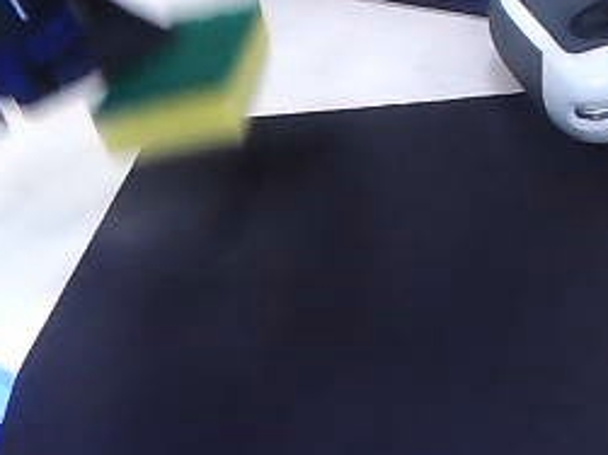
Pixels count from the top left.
Q: If you cut the photo in half but wanted to keep the sponge, which half would you throw away, right or left?
[A] left
[B] right
A: [B]
Q: Moving sideways, through which edge could the sponge leave the frame only after the longer trip: right or left?
[A] right
[B] left
A: [A]
